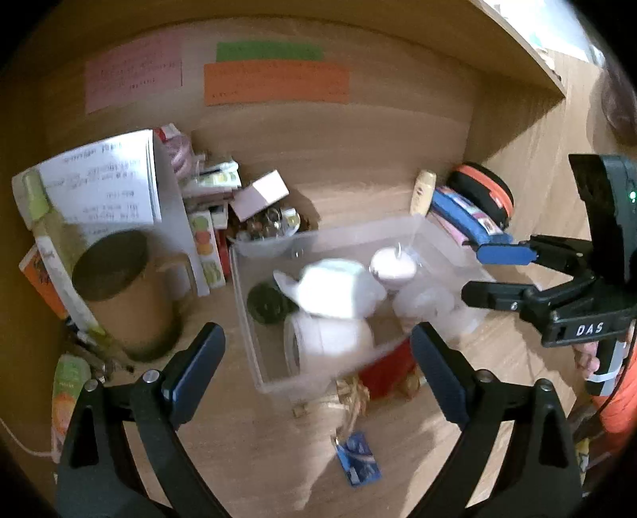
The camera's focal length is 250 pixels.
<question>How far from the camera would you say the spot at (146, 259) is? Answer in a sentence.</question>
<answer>The camera is separated from the spot at (146, 259) by 17.5 cm.</answer>
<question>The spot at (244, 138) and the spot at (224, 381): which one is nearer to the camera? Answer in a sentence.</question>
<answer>In this photo, of the spot at (244, 138) and the spot at (224, 381), the one closer to the camera is the spot at (224, 381).</answer>
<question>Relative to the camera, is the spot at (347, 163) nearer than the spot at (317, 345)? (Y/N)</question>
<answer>N</answer>
